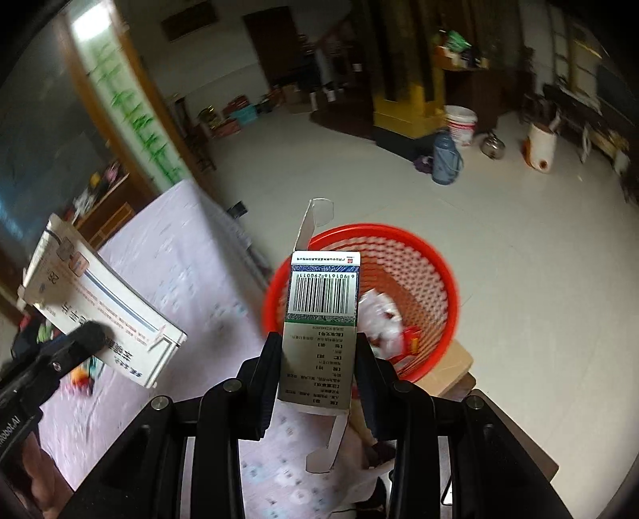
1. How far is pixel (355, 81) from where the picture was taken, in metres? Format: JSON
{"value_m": 2.320}
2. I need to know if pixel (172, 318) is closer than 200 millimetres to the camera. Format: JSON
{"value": false}
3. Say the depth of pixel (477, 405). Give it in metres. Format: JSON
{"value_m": 0.061}
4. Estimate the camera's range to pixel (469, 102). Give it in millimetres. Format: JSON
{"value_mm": 1427}
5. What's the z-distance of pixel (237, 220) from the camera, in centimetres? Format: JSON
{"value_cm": 177.1}
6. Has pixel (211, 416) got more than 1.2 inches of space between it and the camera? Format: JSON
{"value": true}
